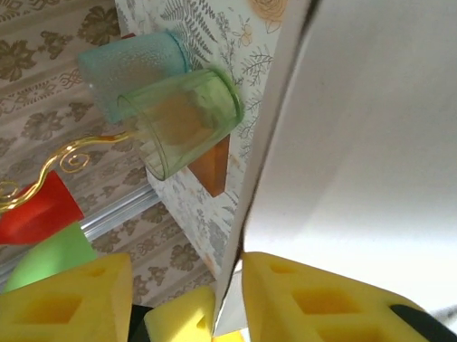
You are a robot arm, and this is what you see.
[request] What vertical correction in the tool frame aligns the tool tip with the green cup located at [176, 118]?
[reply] 3.5 cm down
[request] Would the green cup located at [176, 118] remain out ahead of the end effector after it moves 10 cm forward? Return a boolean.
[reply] True
